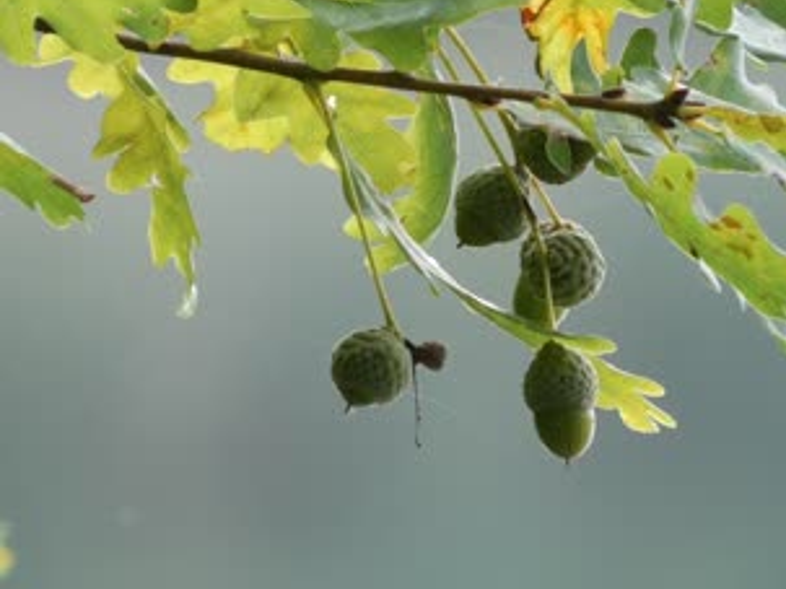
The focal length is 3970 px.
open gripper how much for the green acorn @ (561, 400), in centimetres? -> 1.4 cm
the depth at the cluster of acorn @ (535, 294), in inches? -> 31.4 in
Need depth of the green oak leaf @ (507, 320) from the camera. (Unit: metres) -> 0.777 m
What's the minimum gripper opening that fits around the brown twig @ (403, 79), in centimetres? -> 0.3 cm
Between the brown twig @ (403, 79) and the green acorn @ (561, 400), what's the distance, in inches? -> 4.3 in
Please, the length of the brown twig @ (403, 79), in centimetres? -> 11.6 cm
